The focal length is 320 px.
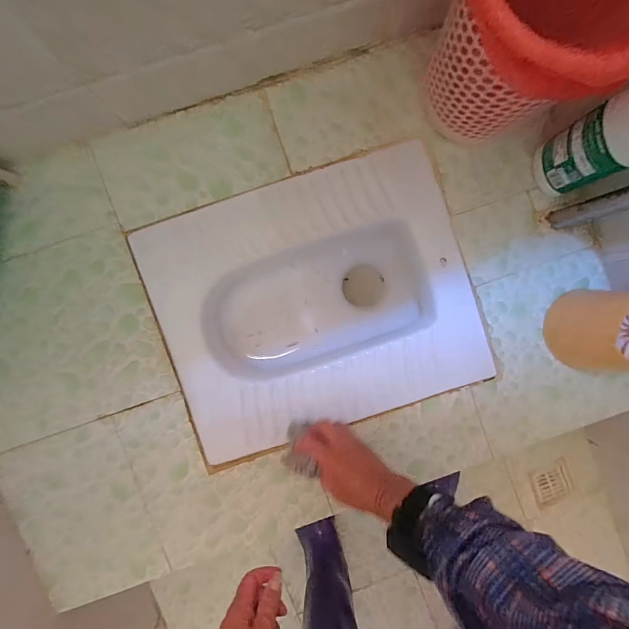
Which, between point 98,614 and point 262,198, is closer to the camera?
point 262,198

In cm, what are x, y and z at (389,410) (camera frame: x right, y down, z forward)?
(12.9, 16.6, 54.3)

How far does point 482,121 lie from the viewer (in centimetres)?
43.6

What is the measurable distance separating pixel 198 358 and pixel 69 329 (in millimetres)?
222

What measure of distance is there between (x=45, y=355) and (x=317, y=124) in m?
0.598

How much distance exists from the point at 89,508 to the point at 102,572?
0.123 metres

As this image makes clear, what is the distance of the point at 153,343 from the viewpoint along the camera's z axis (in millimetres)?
526

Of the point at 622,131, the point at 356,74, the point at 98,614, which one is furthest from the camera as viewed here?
the point at 98,614

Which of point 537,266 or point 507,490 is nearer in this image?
point 537,266

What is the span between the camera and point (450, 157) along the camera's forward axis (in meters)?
0.518

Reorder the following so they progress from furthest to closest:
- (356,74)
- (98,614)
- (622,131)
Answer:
1. (98,614)
2. (356,74)
3. (622,131)

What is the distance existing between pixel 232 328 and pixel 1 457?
451mm

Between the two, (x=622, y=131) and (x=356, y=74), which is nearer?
(x=622, y=131)

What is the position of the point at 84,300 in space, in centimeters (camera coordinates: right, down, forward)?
(-38.4, -2.3, 52.8)

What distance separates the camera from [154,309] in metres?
0.530

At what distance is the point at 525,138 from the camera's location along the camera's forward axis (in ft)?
1.652

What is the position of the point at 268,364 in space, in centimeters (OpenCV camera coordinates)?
(-9.1, 10.0, 62.3)

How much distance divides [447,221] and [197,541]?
69.6 cm

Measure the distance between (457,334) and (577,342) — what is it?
6.72 inches

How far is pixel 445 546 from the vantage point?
1.007ft

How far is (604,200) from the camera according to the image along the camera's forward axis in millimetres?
451

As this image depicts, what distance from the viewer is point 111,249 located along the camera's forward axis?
0.526m

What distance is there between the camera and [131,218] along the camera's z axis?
20.63 inches
